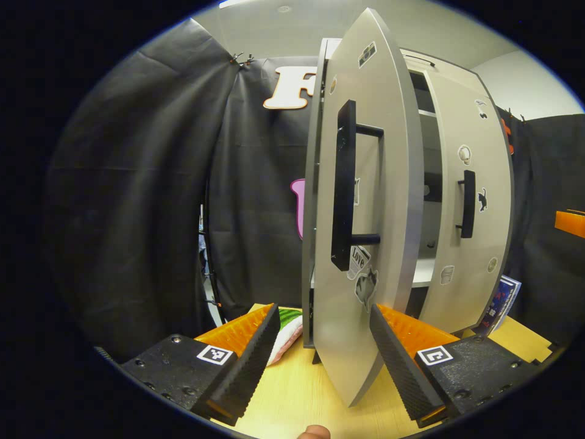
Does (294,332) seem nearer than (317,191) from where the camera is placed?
No

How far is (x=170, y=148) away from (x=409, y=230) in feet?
2.041

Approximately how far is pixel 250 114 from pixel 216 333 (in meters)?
0.828

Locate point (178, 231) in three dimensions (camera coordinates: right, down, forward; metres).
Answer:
(-0.368, 0.042, 0.551)

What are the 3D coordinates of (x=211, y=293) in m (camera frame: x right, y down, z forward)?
(-0.380, 0.370, 0.776)

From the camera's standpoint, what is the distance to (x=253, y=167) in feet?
2.326

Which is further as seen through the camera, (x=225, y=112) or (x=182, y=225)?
(x=225, y=112)

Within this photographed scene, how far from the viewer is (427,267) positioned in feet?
1.345

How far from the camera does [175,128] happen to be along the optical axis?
460 mm

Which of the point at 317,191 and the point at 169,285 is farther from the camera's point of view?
the point at 169,285

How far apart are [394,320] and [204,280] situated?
82.3cm

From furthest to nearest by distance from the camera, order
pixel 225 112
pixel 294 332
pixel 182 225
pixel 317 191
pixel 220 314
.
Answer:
pixel 220 314, pixel 225 112, pixel 182 225, pixel 294 332, pixel 317 191

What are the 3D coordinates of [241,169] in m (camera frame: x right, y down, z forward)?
(-0.202, -0.215, 0.708)

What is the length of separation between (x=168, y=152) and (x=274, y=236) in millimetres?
503

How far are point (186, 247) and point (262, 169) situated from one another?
1.367 ft

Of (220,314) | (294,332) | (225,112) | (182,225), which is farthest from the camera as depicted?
(220,314)

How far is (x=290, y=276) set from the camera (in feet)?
2.438

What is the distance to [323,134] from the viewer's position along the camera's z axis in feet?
1.018

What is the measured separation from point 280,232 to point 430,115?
0.644 metres

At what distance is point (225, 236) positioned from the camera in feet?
2.340

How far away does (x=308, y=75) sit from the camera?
62.3 centimetres

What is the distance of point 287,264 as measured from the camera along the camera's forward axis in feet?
2.422

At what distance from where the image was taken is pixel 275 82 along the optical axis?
65.2cm
